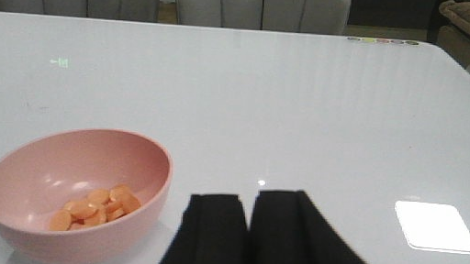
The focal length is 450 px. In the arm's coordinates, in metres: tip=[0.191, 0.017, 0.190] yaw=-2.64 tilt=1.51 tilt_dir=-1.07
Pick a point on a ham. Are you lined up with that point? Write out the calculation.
Ham: pixel (95, 208)
Going straight down, the gripper lands at: (249, 227)
Error right in the picture: about -0.118 m
Error up in the picture: about 0.201 m
Picture right, in the arm's axes = (cos(yaw), sin(yaw)) = (cos(-2.64), sin(-2.64)) = (-0.877, -0.481)
Picture up, in the arm's axes = (-sin(yaw), cos(yaw)) = (0.481, -0.877)
Move = error right * picture right + error up * picture up = -0.118 * (-0.877, -0.481) + 0.201 * (0.481, -0.877) = (0.200, -0.120) m
New position = tip + move = (0.191, 0.017) + (0.200, -0.120) = (0.391, -0.103) m
Length of the move = sqrt(0.200^2 + (-0.120)^2) = 0.233 m
Lined up (within 0.02 m)? 0.233 >= 0.02, so no
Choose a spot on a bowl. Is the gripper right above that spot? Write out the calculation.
Bowl: pixel (76, 197)
Going straight down, the gripper lands at: (249, 227)
Error right in the picture: about -0.139 m
Error up in the picture: about 0.221 m
Picture right, in the arm's axes = (cos(yaw), sin(yaw)) = (cos(-2.64), sin(-2.64)) = (-0.877, -0.481)
Picture up, in the arm's axes = (-sin(yaw), cos(yaw)) = (0.481, -0.877)
Move = error right * picture right + error up * picture up = -0.139 * (-0.877, -0.481) + 0.221 * (0.481, -0.877) = (0.228, -0.127) m
New position = tip + move = (0.191, 0.017) + (0.228, -0.127) = (0.419, -0.110) m
Length of the move = sqrt(0.228^2 + (-0.127)^2) = 0.261 m
Lined up (within 0.02 m)? 0.261 >= 0.02, so no
